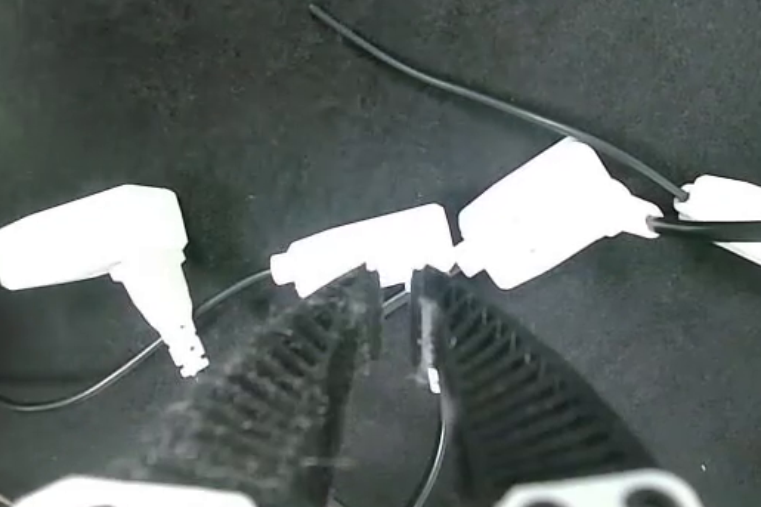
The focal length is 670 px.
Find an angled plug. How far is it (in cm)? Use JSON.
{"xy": [92, 246], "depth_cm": 19.4}
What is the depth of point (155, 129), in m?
0.216
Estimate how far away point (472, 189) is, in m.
0.226
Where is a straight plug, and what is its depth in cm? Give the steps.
Position in the image: (362, 249)
Edge pixels: (274, 279), (450, 235)
Span in pixels = sqrt((450 - 274)^2 + (279 - 235)^2) = 181 px
Physical span ≈ 5.9 cm
Depth = focal length * physical span / span in pixels = 670 * 5.9 / 181 = 21.8 cm
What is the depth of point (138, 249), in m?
0.198
